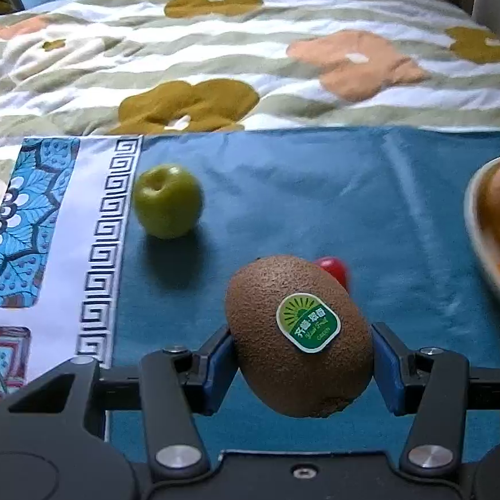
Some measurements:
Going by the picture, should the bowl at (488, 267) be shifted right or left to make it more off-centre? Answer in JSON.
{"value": "right"}
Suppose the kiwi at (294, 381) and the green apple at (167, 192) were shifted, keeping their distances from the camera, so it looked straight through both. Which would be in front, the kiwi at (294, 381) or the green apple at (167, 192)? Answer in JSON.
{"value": "the kiwi"}
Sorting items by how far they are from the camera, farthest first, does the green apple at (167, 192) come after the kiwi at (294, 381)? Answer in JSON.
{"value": "no"}
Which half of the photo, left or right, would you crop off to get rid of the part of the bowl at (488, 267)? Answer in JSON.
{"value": "right"}
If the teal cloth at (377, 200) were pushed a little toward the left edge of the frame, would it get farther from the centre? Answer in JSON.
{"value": "no"}
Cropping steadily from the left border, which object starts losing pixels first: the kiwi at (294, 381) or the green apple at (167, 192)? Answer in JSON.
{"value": "the green apple"}
